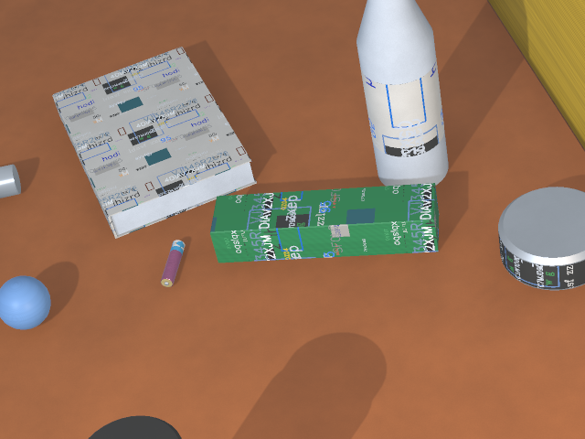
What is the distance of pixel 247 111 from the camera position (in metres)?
1.273

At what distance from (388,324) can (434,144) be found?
16.5cm

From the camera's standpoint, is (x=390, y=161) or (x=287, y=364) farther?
(x=390, y=161)

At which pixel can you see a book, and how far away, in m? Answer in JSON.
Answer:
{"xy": [153, 141], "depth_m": 1.221}

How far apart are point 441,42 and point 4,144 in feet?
1.371

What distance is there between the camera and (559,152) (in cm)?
116.5

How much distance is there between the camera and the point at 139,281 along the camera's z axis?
1.136 m

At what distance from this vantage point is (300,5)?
138.0 centimetres

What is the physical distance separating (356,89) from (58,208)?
29.0 cm

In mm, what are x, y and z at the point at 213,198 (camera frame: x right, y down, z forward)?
(-68, -18, 1192)

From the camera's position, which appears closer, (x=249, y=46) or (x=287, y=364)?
(x=287, y=364)

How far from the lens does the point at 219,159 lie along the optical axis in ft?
3.899

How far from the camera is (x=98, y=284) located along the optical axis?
114.1 centimetres

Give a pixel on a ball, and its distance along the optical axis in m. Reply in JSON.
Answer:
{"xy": [24, 303], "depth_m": 1.088}

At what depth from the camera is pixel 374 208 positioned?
1100mm

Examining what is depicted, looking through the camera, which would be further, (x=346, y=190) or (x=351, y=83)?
(x=351, y=83)

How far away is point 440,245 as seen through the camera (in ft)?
3.640

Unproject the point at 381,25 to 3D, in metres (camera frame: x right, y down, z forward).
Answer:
(0.067, -0.147, 1.055)

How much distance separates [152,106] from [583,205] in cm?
40.8
